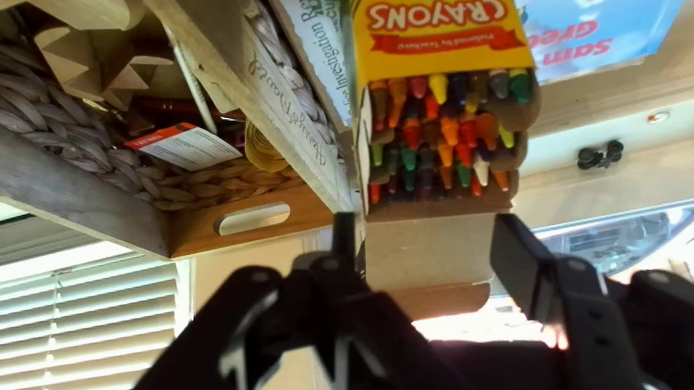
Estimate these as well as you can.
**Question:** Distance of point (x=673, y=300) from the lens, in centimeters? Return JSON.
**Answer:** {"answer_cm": 11.0}

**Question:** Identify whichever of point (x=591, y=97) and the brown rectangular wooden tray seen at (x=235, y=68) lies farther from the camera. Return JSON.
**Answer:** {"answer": "point (x=591, y=97)"}

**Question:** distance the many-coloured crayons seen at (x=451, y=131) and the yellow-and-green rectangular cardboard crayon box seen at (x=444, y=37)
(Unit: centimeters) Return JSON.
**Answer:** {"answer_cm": 4.1}

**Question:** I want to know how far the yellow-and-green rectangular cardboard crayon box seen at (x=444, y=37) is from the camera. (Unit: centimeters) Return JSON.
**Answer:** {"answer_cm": 19.5}

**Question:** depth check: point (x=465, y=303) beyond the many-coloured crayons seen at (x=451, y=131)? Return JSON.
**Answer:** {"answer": true}

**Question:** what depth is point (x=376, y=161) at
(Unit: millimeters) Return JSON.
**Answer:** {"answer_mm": 200}

